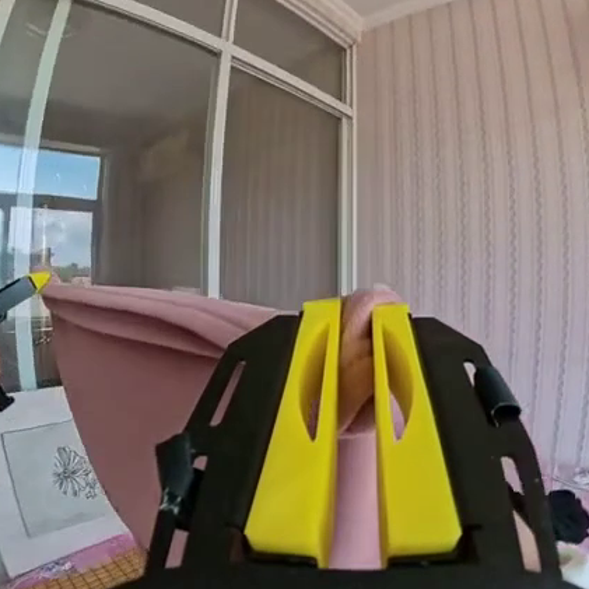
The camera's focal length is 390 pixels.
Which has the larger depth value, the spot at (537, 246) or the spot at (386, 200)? The spot at (386, 200) is the farther one.
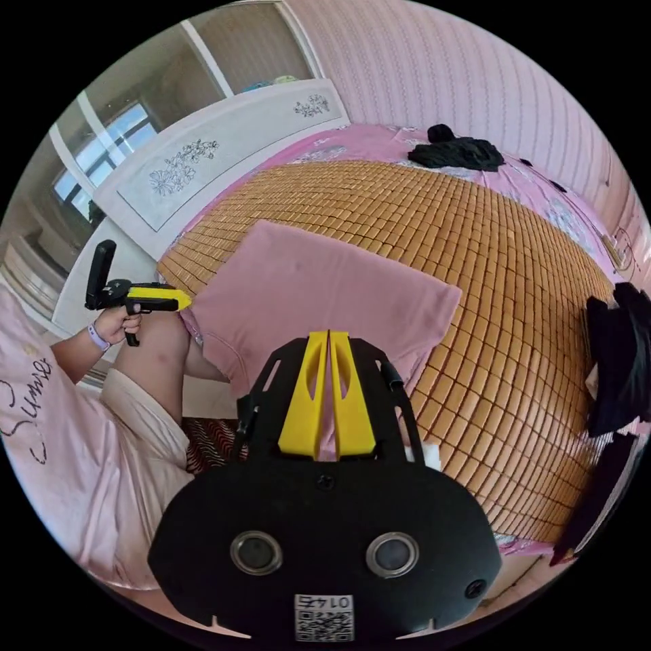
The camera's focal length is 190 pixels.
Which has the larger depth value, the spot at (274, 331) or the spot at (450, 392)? The spot at (274, 331) is the farther one.
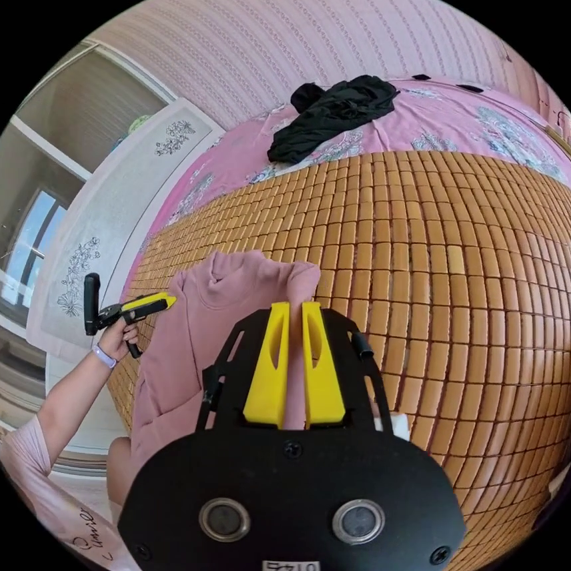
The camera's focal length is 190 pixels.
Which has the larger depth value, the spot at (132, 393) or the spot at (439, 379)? The spot at (132, 393) is the farther one.
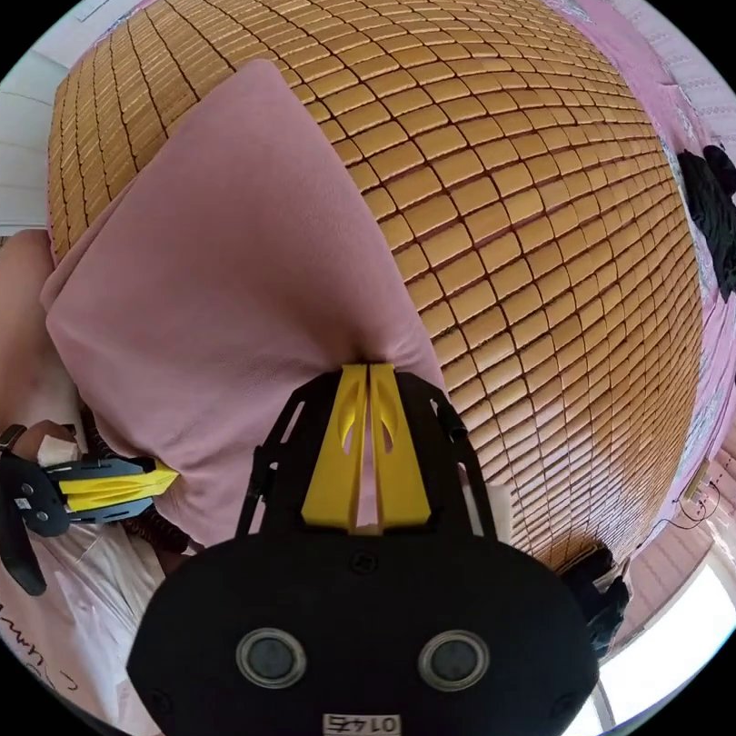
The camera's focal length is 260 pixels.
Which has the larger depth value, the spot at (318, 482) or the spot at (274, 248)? The spot at (274, 248) is the farther one.
